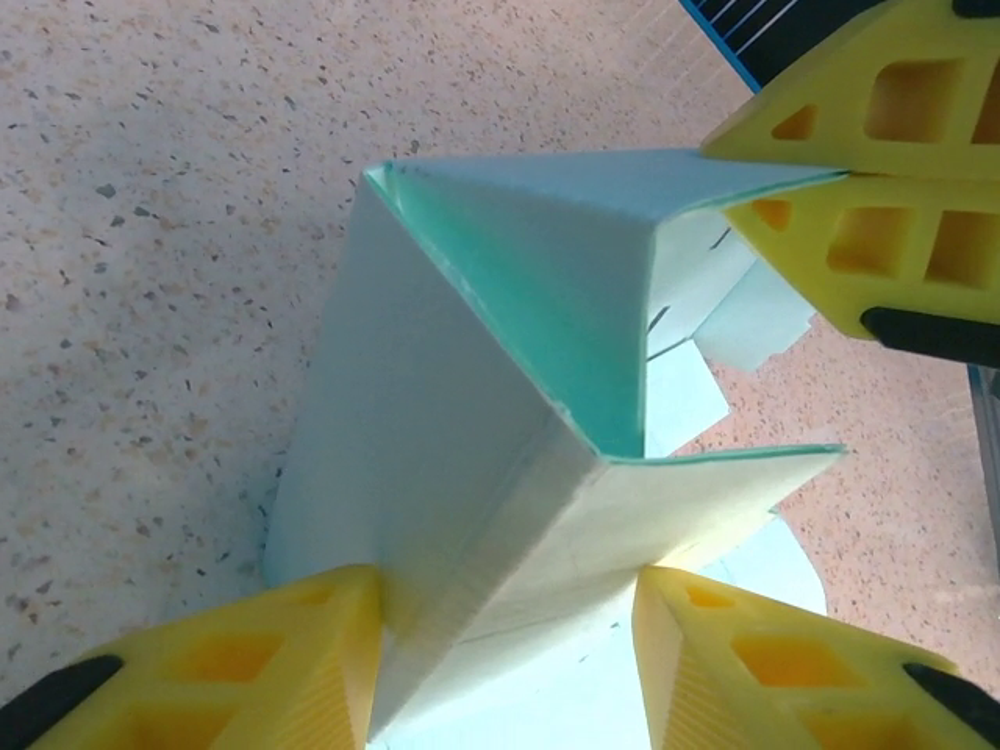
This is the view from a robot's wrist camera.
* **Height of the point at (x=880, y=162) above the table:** 12.8 centimetres.
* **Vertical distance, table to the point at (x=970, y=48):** 14.2 centimetres.
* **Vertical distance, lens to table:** 14.6 centimetres.
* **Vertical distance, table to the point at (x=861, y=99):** 13.0 centimetres.
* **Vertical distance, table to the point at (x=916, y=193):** 12.9 centimetres.
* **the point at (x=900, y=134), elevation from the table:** 13.1 centimetres.
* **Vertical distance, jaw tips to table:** 6.6 centimetres.
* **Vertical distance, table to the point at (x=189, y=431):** 0.0 centimetres.
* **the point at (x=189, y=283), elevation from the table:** 0.0 centimetres.
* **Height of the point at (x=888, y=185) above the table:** 12.7 centimetres.
